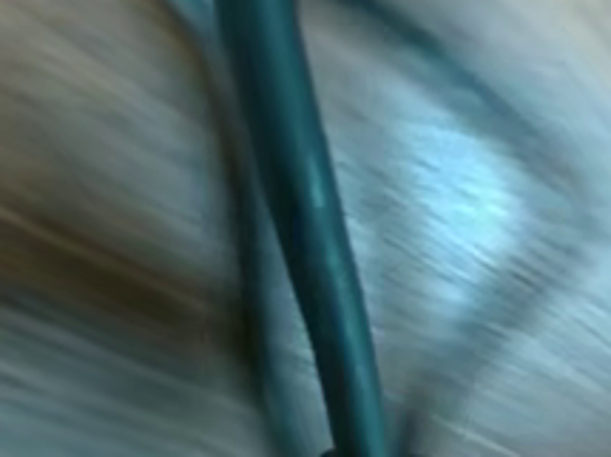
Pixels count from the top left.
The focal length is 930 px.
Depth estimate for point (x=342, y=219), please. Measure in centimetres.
9.6 cm
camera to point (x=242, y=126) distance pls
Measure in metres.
0.088 m
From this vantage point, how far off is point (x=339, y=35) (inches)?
3.5 in
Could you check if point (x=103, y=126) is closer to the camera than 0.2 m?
Yes
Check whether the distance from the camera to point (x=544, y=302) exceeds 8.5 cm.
Yes
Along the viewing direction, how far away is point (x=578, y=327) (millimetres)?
127 mm
